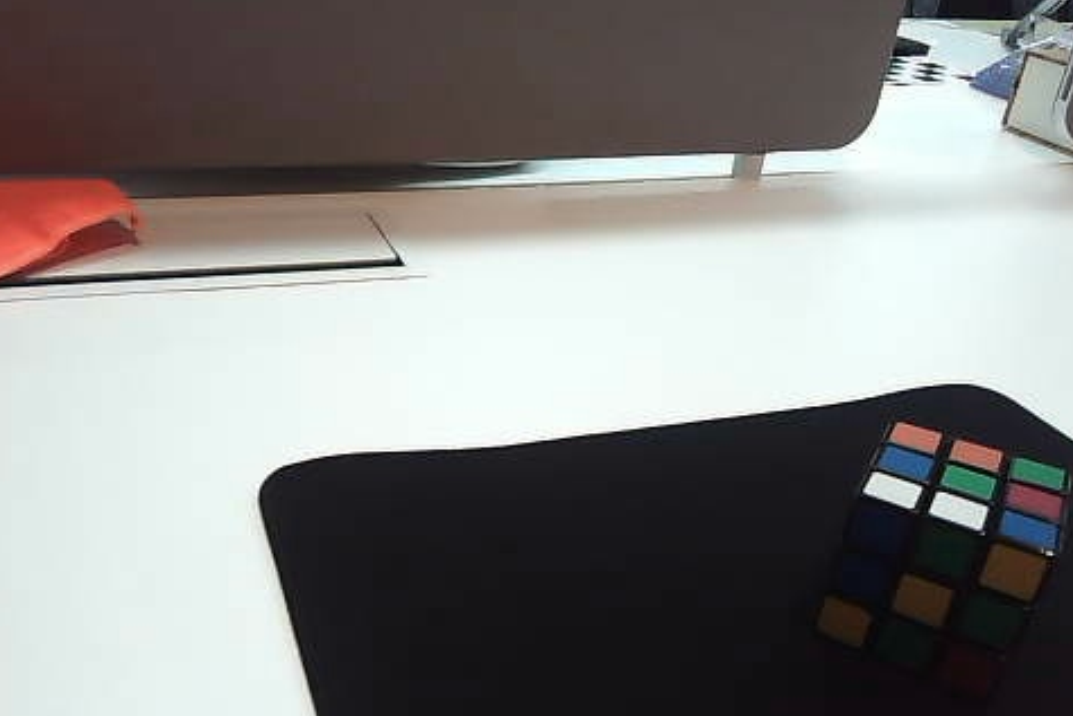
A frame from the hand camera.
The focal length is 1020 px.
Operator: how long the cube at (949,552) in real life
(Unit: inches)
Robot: The actual length of the cube at (949,552) is close to 3.1 in.
